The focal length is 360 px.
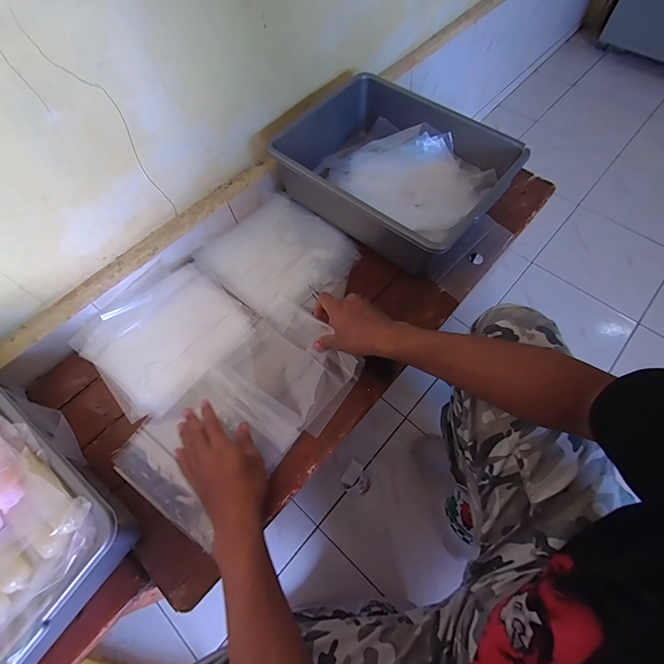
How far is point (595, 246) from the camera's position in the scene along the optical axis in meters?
1.05

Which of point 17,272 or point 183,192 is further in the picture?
point 183,192

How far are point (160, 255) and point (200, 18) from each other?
36.4 cm

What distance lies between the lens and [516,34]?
117.7cm

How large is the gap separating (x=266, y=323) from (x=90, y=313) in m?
0.29

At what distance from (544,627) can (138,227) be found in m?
0.76

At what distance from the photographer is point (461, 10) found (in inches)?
37.49

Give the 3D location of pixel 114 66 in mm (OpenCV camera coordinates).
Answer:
(-290, -355, 474)

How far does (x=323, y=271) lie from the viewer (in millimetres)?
665

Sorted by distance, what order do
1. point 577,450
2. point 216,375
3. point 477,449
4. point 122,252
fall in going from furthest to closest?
point 122,252
point 216,375
point 477,449
point 577,450

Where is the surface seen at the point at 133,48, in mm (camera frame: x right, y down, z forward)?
(-266, -381, 478)

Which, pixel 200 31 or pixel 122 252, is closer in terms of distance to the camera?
pixel 200 31

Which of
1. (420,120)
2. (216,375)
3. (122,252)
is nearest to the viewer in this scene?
(216,375)

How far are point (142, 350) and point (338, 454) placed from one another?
47.3 centimetres

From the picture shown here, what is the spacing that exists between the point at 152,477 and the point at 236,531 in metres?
0.21

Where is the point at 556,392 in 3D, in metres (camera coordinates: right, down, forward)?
(0.245, 0.066, 0.388)

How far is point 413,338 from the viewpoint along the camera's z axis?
0.45 meters

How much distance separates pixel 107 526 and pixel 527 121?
164.4cm

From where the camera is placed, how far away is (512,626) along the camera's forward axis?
1.083 feet

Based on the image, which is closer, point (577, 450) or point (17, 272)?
point (577, 450)

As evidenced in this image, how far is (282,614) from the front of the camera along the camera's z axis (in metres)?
0.36

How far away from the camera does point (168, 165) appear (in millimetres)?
609

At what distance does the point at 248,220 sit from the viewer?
2.381 feet
